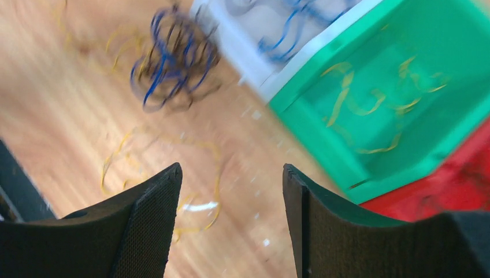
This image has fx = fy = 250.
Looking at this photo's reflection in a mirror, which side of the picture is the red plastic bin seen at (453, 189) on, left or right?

left

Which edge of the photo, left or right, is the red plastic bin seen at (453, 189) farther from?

left

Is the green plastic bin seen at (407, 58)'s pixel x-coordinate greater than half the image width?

yes

